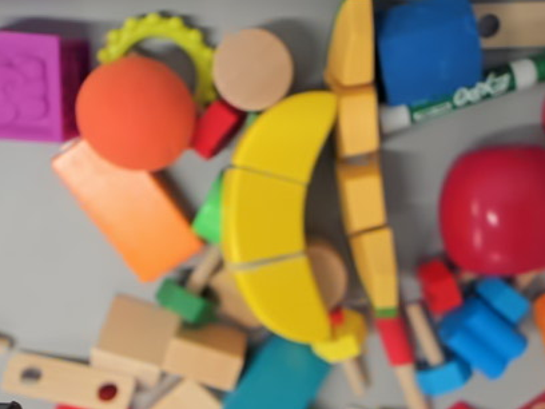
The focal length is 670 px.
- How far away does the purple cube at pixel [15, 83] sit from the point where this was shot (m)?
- 0.365 meters
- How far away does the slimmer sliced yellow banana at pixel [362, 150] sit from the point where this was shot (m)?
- 0.373 meters
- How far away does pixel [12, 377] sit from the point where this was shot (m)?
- 0.444 meters
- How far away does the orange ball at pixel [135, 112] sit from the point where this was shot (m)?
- 0.352 meters
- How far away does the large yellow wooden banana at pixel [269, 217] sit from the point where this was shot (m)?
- 0.358 meters
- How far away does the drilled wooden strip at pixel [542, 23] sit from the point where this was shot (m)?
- 0.398 meters
